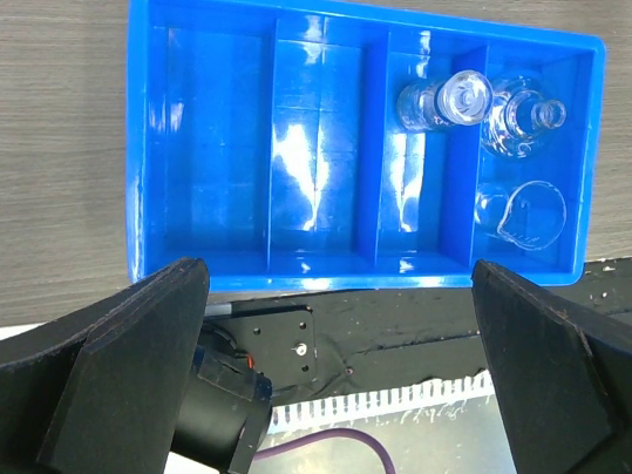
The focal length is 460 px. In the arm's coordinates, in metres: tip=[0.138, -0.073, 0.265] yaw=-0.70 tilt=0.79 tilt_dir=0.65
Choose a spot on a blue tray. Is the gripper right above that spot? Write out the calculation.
Blue tray: pixel (266, 153)
Spot straight below the gripper: (275, 200)
Gap right in the picture: about -0.007 m
Gap up in the picture: about 0.041 m
Picture right, in the arm's axes = (cos(yaw), sin(yaw)) = (cos(-0.70), sin(-0.70)) = (0.765, -0.644)
Picture up, in the arm's axes = (-sin(yaw), cos(yaw)) = (0.644, 0.765)
Move = gap right * picture right + gap up * picture up = -0.007 * (0.765, -0.644) + 0.041 * (0.644, 0.765) = (0.021, 0.036) m
Goal = tip + move = (0.138, -0.073) + (0.021, 0.036) = (0.159, -0.037) m
Distance to move = sqrt(0.021^2 + 0.036^2) = 0.042 m
Lined up (within 0.02 m)? 0.042 >= 0.02, so no
